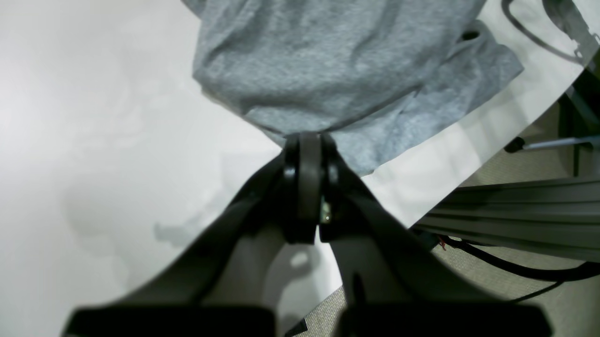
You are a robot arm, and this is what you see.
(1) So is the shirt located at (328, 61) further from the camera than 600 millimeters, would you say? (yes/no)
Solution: No
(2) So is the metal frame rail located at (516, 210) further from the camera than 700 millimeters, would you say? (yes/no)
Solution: No
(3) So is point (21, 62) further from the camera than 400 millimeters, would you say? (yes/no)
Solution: No
